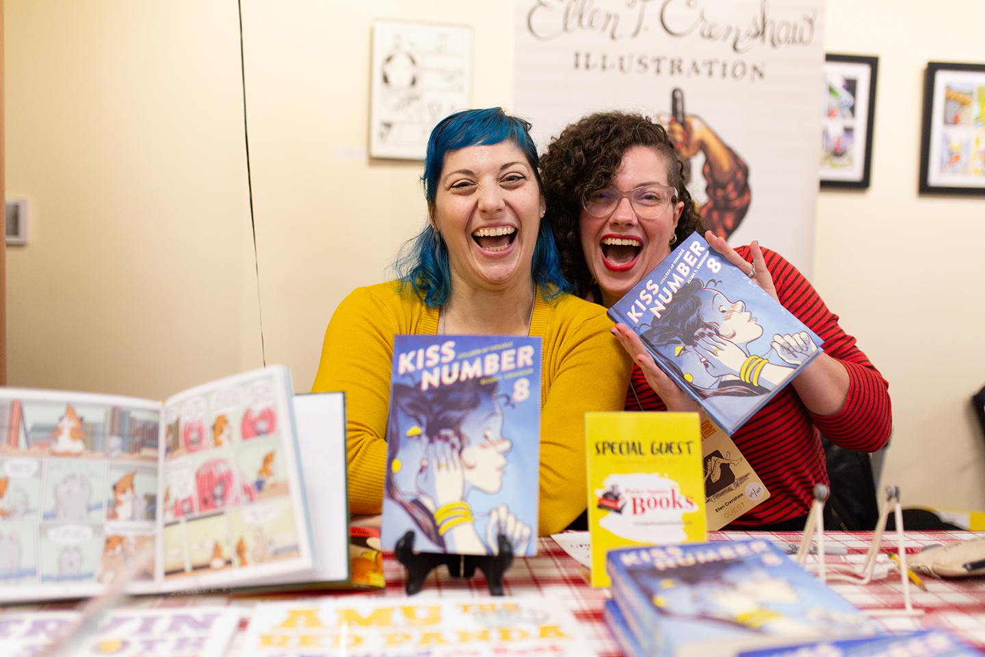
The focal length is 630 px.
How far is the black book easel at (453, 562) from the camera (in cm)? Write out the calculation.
Opposite edges: (395, 556), (513, 558)
True size ≈ 14.4 cm
Size in pixels = sqrt((513 - 395)^2 + (558 - 556)^2) = 118 px
Depth = focal length * true size / size in pixels = 630 * 14.4 / 118 = 76.9 cm
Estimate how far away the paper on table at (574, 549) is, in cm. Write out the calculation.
Opposite edges: (551, 537), (590, 537)
True size ≈ 6.0 cm
Size in pixels = 590 - 551 = 39 px
Depth = focal length * true size / size in pixels = 630 * 6.0 / 39 = 96.9 cm
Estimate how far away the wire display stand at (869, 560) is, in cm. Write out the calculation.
Opposite edges: (891, 486), (891, 614)
True size ≈ 16.6 cm
Size in pixels = 614 - 486 = 128 px
Depth = focal length * true size / size in pixels = 630 * 16.6 / 128 = 81.7 cm
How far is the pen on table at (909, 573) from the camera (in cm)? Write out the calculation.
Opposite edges: (888, 552), (925, 590)
True size ≈ 7.0 cm
Size in pixels = sqrt((925 - 888)^2 + (590 - 552)^2) = 53 px
Depth = focal length * true size / size in pixels = 630 * 7.0 / 53 = 83.2 cm
